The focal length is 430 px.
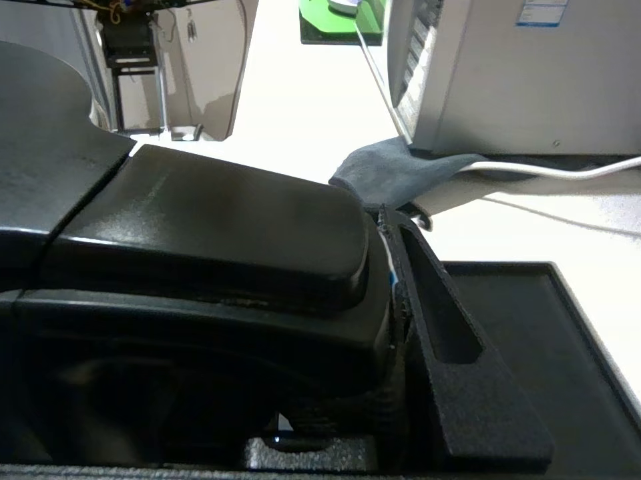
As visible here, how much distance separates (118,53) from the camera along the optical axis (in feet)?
4.019

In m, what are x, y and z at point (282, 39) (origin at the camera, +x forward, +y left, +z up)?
(0.861, 0.077, 0.398)

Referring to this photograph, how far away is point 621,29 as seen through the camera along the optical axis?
0.463 meters

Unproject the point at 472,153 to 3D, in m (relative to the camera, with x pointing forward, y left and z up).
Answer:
(0.549, -0.189, 0.108)

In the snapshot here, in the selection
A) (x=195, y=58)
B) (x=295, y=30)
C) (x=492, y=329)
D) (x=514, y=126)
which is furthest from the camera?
(x=195, y=58)

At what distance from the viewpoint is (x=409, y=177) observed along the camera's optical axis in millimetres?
482

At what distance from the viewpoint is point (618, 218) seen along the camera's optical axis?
510 mm

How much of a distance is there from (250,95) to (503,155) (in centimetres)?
38.9

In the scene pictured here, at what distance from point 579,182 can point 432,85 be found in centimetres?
23.5

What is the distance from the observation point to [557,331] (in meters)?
0.380

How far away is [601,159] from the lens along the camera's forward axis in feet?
1.876

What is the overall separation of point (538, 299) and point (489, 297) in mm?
45

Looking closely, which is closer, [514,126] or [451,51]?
[451,51]

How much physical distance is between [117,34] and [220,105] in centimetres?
52.9

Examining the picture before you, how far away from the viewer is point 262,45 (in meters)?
0.834

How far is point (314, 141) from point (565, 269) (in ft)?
1.113

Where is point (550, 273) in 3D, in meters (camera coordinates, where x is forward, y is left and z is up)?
(0.424, -0.220, -0.033)

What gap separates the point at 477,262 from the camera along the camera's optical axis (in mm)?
422

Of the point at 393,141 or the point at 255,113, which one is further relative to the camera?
the point at 255,113

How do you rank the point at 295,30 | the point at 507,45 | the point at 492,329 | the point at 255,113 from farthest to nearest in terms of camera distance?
1. the point at 295,30
2. the point at 255,113
3. the point at 507,45
4. the point at 492,329

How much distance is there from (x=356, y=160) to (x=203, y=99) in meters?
1.338

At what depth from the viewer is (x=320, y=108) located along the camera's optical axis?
66.9 centimetres
